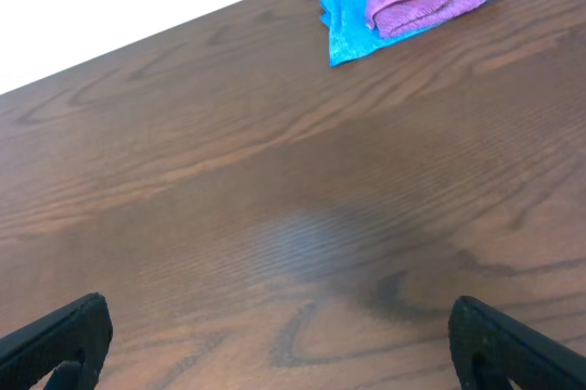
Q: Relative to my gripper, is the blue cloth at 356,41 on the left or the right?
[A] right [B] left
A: A
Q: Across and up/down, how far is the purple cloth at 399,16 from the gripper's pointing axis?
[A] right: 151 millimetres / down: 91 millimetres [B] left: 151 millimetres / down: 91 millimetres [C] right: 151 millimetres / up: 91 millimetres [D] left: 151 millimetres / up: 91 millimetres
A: C
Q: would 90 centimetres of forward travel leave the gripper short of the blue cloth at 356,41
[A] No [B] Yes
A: A
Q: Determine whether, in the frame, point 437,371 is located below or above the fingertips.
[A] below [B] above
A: A
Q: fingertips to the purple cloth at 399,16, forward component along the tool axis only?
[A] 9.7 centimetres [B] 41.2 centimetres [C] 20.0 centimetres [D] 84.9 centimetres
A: B
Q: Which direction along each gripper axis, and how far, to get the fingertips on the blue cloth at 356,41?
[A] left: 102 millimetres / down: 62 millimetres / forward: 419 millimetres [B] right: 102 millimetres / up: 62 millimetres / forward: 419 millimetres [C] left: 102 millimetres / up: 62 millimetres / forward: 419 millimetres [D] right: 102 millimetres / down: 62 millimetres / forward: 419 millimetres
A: B
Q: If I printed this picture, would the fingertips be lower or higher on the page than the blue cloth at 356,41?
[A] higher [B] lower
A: B
